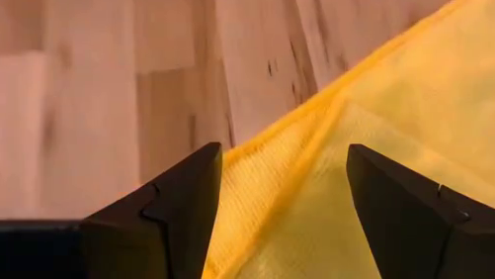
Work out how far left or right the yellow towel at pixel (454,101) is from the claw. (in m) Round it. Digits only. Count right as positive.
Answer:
0.09
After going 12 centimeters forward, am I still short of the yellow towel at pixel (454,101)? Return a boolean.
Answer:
false
